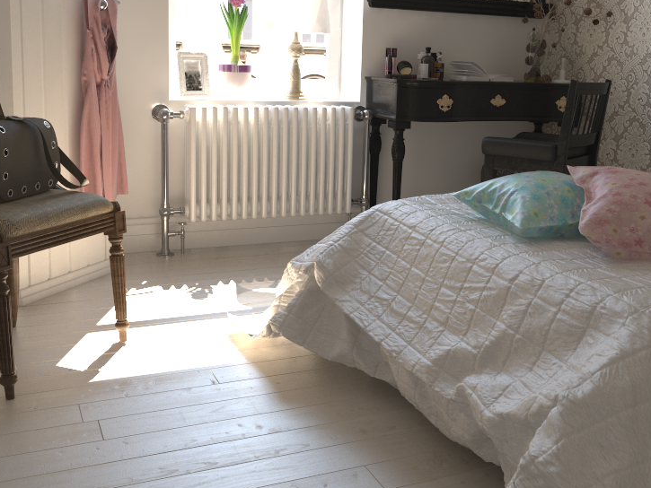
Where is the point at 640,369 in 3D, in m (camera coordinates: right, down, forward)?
(0.51, 0.20, 1.28)

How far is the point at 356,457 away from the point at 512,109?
243cm

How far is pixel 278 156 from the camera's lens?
3760 millimetres

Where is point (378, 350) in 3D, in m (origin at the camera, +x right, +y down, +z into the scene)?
(0.15, 0.29, 2.19)

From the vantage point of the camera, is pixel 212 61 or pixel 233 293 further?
pixel 212 61

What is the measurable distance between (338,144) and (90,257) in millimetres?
1267

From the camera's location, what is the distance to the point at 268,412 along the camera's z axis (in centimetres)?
211

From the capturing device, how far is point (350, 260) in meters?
2.24

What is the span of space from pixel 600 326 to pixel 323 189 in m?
2.47

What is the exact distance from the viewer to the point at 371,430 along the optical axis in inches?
79.5

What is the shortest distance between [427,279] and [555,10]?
2.79 m

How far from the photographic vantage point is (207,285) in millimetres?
3202

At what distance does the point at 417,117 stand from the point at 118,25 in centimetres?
139

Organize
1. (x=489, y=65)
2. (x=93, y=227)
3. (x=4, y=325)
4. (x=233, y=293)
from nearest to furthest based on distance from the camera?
(x=4, y=325)
(x=93, y=227)
(x=233, y=293)
(x=489, y=65)

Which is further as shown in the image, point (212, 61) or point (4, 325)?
point (212, 61)

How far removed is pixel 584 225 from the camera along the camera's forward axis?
5.54 feet

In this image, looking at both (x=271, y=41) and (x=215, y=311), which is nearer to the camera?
(x=215, y=311)

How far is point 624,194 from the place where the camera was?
1729mm

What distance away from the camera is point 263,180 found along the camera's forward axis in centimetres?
368

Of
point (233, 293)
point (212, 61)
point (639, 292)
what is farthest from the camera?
point (212, 61)

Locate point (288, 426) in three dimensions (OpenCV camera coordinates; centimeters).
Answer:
(-9, 45, 203)

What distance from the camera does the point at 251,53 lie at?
3939 mm

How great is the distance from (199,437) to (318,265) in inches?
21.9
